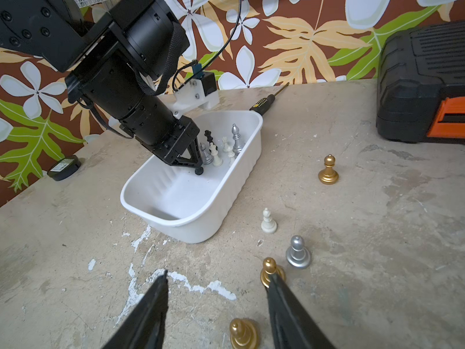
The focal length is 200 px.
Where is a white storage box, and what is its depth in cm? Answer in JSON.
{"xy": [184, 202], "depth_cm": 33.1}
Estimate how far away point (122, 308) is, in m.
0.239
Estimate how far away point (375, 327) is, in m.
0.165
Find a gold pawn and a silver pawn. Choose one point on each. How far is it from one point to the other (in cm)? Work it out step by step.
Gold pawn: pixel (327, 175), depth ≈ 27.5 cm
Silver pawn: pixel (298, 255), depth ≈ 20.8 cm
Offset in the image plane ≈ 10.4 cm
Depth offset = 27.5 - 20.8 = 6.7 cm
Total distance = √(offset in the image plane² + depth offset²) = √(10.4² + 6.7²) = 12.4 cm
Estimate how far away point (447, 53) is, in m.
0.282
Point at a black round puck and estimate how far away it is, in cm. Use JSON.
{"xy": [67, 165], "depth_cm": 53.5}
